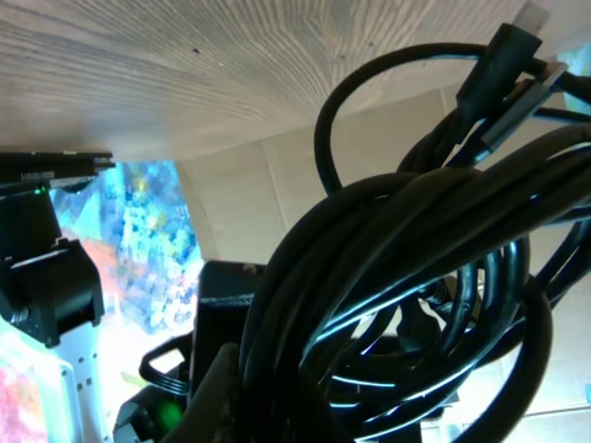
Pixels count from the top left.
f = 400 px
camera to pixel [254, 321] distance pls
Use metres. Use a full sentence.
Pixel [254, 321] appears at a camera distance of 0.084 metres.
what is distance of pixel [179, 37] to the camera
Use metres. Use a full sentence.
The distance from the camera to pixel [179, 37] is 0.201 metres.
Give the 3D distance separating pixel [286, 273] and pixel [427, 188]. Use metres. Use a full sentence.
The estimated distance from pixel [427, 188] to pixel [286, 273] is 0.036 metres.
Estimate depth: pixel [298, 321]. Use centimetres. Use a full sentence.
Relative to the camera, pixel [298, 321] sits at a depth of 8.2 centimetres.
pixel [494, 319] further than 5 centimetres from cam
yes
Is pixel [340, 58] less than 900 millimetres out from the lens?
yes
